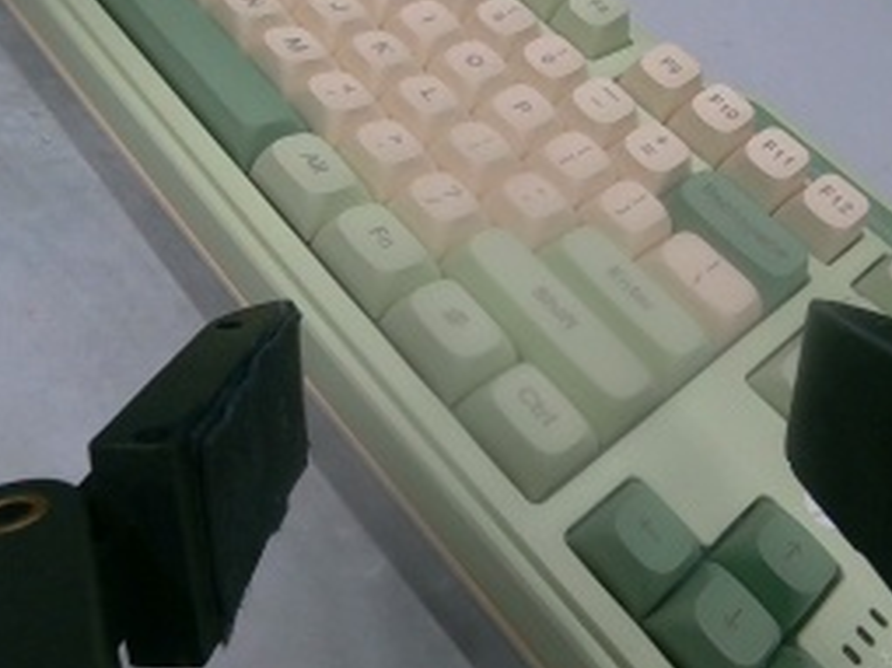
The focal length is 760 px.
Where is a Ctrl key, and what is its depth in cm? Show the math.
Location: (522, 421)
Edge pixels: (490, 381), (570, 474)
Size in pixels = √((570 - 490)² + (474 - 381)²) = 123 px
Actual size ≈ 2.2 cm
Distance from the camera = focal length × actual size / size in pixels = 760 × 2.2 / 123 = 13.6 cm
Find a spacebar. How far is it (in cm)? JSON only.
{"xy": [229, 92], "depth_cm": 16.8}
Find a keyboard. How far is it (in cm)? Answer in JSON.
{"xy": [554, 229], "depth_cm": 16.9}
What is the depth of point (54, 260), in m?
0.163
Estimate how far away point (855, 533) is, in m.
0.088
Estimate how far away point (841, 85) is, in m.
0.308
